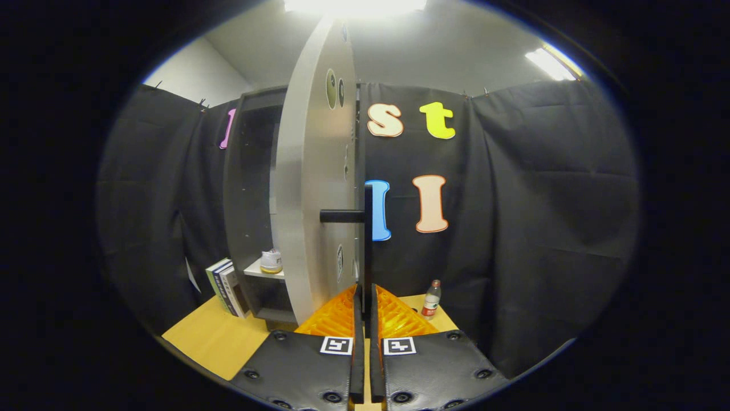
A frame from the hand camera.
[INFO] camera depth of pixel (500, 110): 0.582 m
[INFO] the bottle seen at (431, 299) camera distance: 0.583 m
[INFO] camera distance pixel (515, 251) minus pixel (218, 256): -0.153 m
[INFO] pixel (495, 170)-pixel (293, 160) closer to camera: pixel (293, 160)
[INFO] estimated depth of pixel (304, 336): 0.063 m
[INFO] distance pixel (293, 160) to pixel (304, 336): 0.099 m
